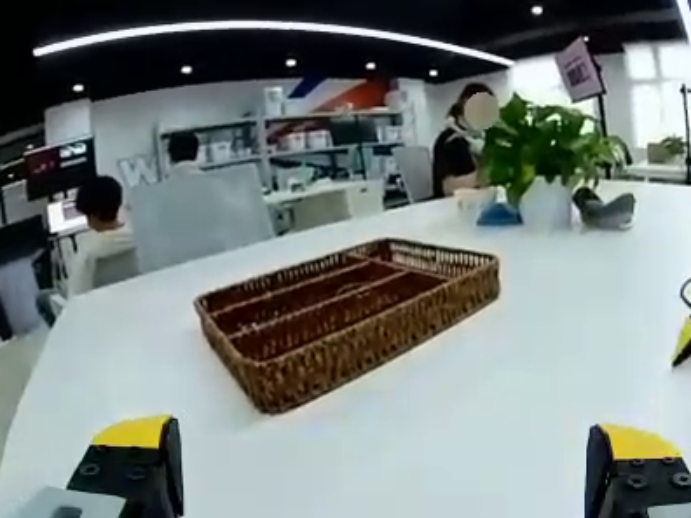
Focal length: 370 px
### closer one? point <403, 504> / point <496, 415>
Point <403, 504>.

### closer one? point <182, 325> / point <630, 288>
Point <630, 288>.

### closer one? point <526, 13> / point <583, 159>
Point <583, 159>.

### What is the direct line distance between point <403, 504> and point <630, 288>?
16.4 inches.

### Point <463, 339>: more than 20 inches from the lens or not? Write 1 for yes and 0 for no.
0

### Tell me the distance between point <583, 159> and point <182, 325>.
32.5 inches.

